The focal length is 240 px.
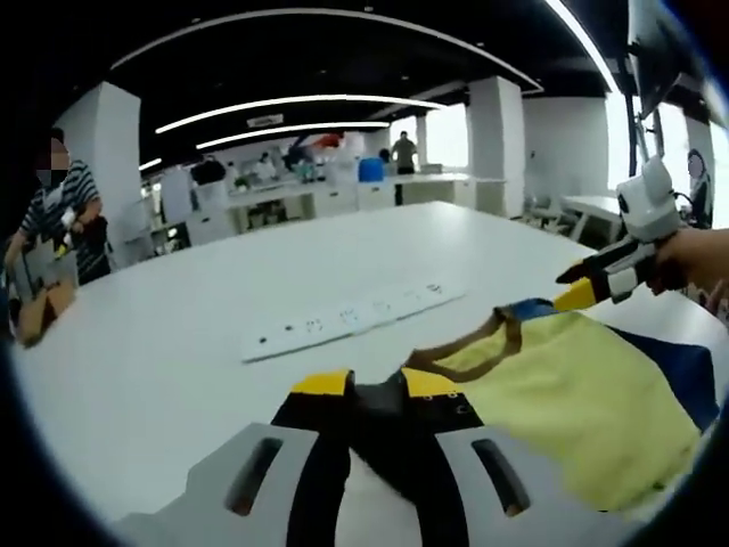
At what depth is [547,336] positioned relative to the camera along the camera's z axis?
184 millimetres

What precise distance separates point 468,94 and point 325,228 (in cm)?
482.7

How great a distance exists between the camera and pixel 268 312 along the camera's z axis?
11.97 inches

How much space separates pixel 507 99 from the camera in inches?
106.97

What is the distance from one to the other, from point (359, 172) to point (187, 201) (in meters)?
1.628

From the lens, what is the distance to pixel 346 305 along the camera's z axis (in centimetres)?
31.2

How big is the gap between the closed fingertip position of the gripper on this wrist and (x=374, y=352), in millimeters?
112

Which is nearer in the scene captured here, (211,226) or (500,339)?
(500,339)

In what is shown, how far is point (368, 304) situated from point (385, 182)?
2.098 meters

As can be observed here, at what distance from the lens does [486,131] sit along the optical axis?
316.0 centimetres

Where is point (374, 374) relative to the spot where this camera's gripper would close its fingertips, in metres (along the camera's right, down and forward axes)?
(0.002, 0.045, 0.079)

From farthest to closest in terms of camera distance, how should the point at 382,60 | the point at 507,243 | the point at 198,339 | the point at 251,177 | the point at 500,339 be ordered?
the point at 251,177, the point at 382,60, the point at 507,243, the point at 198,339, the point at 500,339

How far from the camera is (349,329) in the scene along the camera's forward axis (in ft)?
0.873

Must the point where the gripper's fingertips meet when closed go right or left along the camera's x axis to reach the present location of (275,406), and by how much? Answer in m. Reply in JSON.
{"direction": "left", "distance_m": 0.082}

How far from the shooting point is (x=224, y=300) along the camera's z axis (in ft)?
1.117

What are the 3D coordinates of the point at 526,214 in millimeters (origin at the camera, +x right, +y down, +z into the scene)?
(2030, -718, 2710)

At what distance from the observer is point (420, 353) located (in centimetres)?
21.7

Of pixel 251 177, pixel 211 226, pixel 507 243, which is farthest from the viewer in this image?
pixel 251 177

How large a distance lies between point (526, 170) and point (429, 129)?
2.418 meters

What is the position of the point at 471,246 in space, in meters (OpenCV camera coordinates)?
(0.204, -0.047, 0.483)

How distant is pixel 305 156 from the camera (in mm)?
4982

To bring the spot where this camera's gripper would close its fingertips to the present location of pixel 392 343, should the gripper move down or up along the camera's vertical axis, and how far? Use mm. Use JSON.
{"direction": "down", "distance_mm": 27}

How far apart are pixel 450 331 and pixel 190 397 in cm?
28.5

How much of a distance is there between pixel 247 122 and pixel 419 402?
19.400 ft

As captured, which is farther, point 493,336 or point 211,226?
point 211,226

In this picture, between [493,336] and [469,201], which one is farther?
[469,201]

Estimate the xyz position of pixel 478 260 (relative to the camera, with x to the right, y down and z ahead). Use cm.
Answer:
(19.2, -1.5, 41.7)
